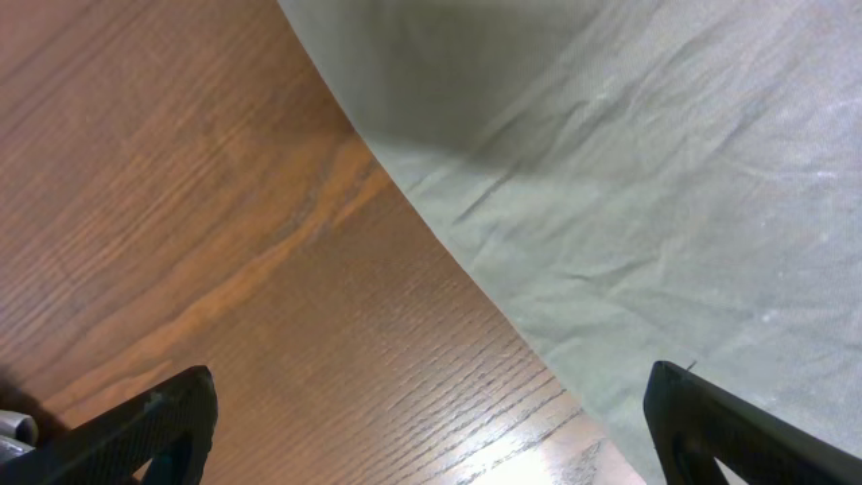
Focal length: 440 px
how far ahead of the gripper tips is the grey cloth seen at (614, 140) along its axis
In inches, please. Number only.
5
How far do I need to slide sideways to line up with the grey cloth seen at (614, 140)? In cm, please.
right: 9
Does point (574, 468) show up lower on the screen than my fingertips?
yes
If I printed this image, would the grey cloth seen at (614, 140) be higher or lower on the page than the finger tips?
higher
